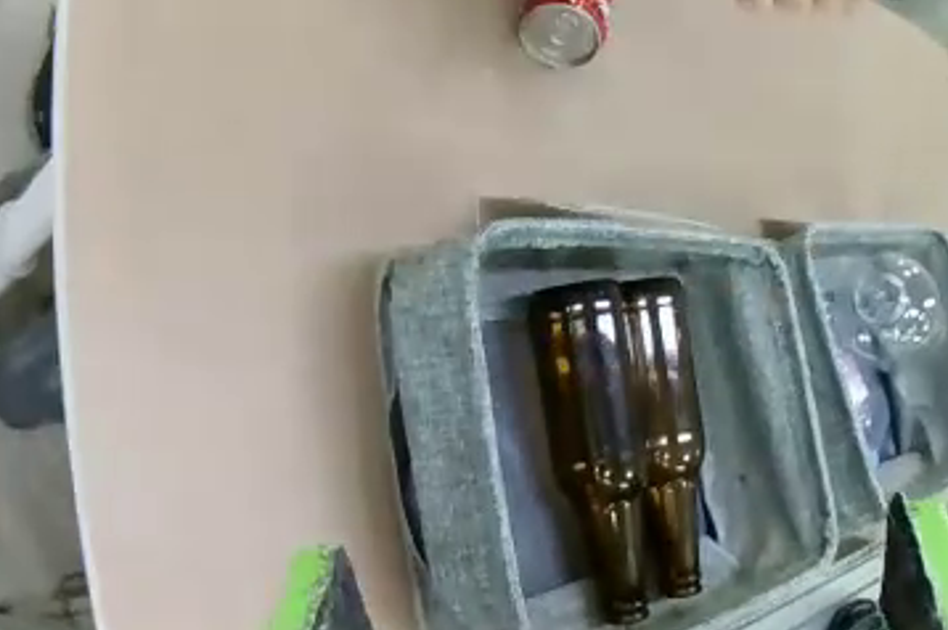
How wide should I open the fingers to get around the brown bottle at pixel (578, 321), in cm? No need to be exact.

My estimate is 5cm.

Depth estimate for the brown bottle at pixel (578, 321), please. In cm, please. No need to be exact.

54cm, roughly.

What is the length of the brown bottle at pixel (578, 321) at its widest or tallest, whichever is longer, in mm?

I'd put the brown bottle at pixel (578, 321) at 199mm.

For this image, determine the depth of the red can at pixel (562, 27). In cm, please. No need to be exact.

About 59cm.

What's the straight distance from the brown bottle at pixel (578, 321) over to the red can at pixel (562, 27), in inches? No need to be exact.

I'd say 7in.

